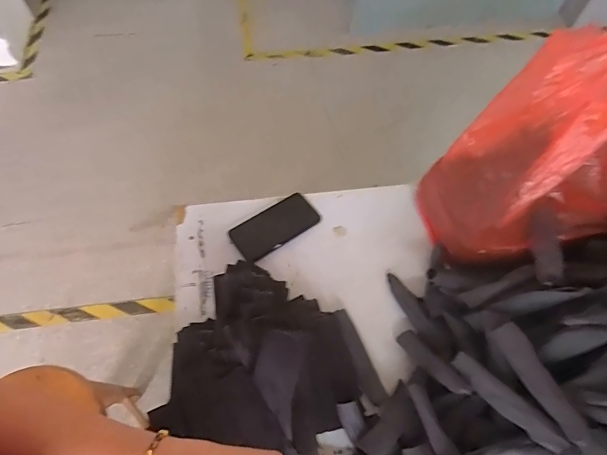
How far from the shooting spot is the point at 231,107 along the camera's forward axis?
2.160m

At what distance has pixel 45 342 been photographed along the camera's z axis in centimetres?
138.7

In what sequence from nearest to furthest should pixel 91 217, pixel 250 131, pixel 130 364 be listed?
pixel 130 364 < pixel 91 217 < pixel 250 131

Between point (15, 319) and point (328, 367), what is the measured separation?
1.336 metres

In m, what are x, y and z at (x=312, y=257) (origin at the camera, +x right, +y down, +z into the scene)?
(0.016, 0.054, 0.747)

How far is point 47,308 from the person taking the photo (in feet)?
4.737

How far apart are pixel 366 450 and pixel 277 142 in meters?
1.746

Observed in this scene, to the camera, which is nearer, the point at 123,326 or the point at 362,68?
the point at 123,326

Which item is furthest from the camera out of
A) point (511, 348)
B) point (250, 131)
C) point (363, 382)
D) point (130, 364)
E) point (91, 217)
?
point (250, 131)

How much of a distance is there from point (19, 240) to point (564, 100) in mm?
1830

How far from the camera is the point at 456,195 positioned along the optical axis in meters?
0.692

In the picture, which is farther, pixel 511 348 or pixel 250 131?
pixel 250 131

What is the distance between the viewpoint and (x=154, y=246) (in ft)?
5.309

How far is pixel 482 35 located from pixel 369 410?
2518 mm

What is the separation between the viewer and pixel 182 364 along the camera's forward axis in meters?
0.592

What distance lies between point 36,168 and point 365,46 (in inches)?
75.72

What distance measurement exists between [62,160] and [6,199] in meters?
0.362

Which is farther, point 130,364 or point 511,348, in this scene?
point 130,364

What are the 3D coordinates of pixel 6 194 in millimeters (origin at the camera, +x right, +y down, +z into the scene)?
(-1302, -145, 1702)

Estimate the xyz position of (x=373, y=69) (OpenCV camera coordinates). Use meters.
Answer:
(0.373, -0.858, 2.241)

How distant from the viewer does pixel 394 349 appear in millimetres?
660

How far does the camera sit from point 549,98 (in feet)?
1.900

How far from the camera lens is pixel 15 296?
1442 mm
